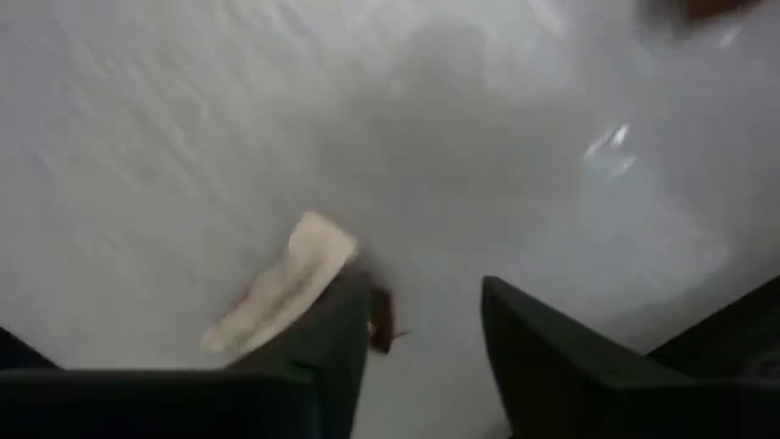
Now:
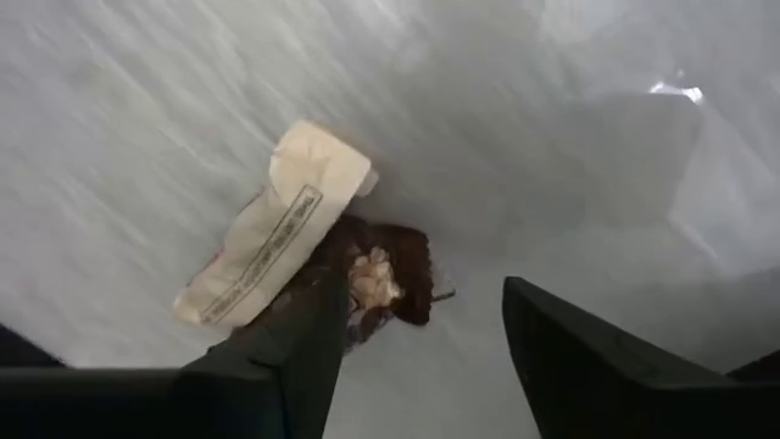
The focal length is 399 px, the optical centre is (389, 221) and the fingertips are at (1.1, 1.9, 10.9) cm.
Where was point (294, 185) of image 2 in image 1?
[306, 253]
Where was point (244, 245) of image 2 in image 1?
[265, 294]
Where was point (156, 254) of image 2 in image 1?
[190, 305]
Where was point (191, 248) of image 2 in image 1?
[219, 300]
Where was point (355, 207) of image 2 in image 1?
[341, 271]
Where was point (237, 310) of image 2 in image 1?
[254, 340]
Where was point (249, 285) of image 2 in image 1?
[266, 322]
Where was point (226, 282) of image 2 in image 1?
[247, 321]
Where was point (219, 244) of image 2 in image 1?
[243, 295]
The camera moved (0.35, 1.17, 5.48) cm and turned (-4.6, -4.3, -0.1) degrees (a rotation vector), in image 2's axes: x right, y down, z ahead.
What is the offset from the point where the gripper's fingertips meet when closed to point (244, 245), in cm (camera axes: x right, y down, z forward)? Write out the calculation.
Match in image 1: (265, 294)
Lens distortion: small
Corrected for the turn = (265, 294) rotated by (4.6, 4.3, 0.1) degrees = (298, 260)
Parallax in x = 298 − 244 = 54 px
Pixels from centre = 298 − 389 = -91 px
Depth = (focal length × move right − pixels from centre × move ahead) ÷ parallax = (399 × 0.35 − (-91) × 5.48) ÷ 54 = (139.65 − (-498.68)) ÷ 54 = 638.33 ÷ 54 = 11.8 cm
Right of the camera = (x − centre x) × depth ÷ focal length = (244 − 389) × 11.8 ÷ 399 = -4.3 cm
Down from the camera = (y − centre y) × depth ÷ focal length = (245 − 221) × 11.8 ÷ 399 = 0.7 cm
From the fingertips = (right, down, depth) − fingertips = (-4.3, 0.7, 11.8) − (1.1, 1.9, 10.9) = (-5.4, -1.2, 0.9) cm
If I closed now, would that point be between the fingertips? no
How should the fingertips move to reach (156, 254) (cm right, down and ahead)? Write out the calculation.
Match in image 1: (190, 305)
Lens distortion: small
Corrected for the turn = (190, 305) rotated by (4.6, 4.3, 0.1) degrees = (228, 270)
Parallax in x = 228 − 156 = 72 px
Pixels from centre = 228 − 389 = -161 px
Depth = (focal length × move right − pixels from centre × move ahead) ÷ parallax = (399 × 0.35 − (-161) × 5.48) ÷ 72 = (139.65 − (-882.28)) ÷ 72 = 1021.93 ÷ 72 = 14.2 cm
Right of the camera = (x − centre x) × depth ÷ focal length = (156 − 389) × 14.2 ÷ 399 = -8.3 cm
Down from the camera = (y − centre y) × depth ÷ focal length = (254 − 221) × 14.2 ÷ 399 = 1.2 cm
From the fingertips = (right, down, depth) − fingertips = (-8.3, 1.2, 14.2) − (1.1, 1.9, 10.9) = (-9.4, -0.7, 3.3) cm
If I closed now, would that point be between the fingertips? no
